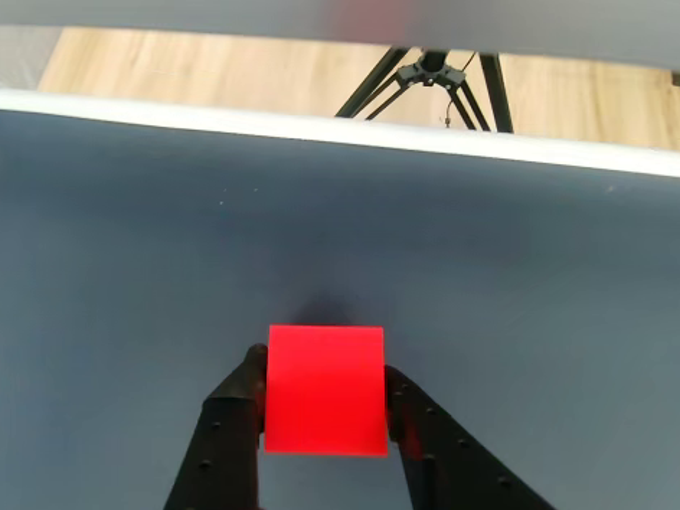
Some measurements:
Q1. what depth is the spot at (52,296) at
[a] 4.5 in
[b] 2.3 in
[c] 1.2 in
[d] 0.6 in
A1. a

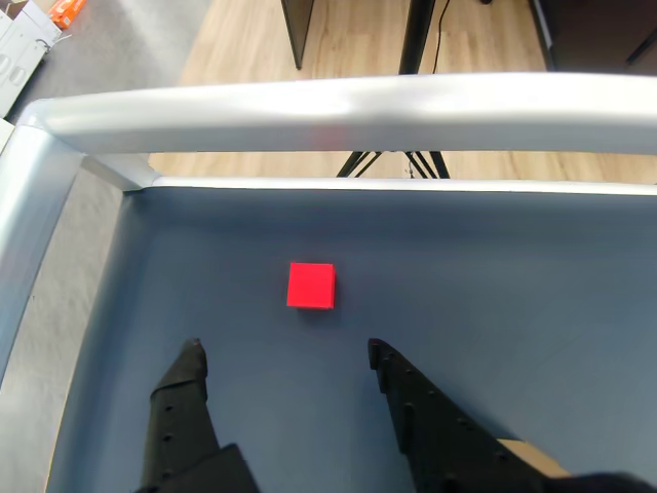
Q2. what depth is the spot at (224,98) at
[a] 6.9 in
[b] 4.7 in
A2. b

